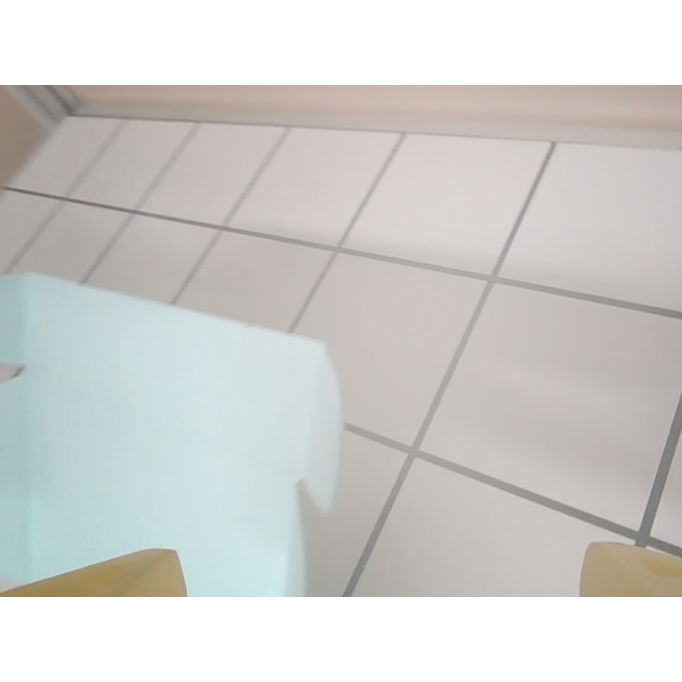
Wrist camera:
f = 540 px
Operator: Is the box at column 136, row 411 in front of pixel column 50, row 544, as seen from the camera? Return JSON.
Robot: {"value": true}
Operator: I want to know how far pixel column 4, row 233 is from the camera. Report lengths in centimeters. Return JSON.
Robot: {"value_cm": 50.7}
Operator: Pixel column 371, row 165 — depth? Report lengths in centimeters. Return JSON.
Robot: {"value_cm": 36.2}
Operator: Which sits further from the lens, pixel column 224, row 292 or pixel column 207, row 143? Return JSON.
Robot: {"value": "pixel column 207, row 143"}
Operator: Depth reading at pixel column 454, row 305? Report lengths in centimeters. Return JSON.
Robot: {"value_cm": 28.1}
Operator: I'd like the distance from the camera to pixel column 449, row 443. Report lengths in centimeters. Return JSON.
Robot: {"value_cm": 24.4}
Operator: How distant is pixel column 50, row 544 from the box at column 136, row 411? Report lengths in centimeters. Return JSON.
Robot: {"value_cm": 8.8}
